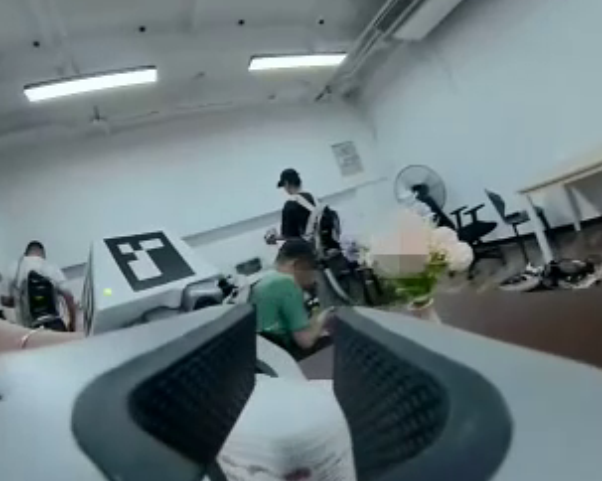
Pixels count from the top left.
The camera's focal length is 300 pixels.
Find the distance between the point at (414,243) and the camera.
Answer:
42.3 centimeters, roughly.
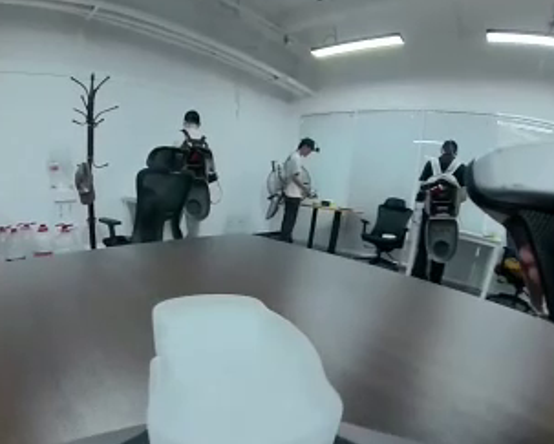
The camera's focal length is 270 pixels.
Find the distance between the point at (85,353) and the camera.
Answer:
18.1 centimeters, roughly.
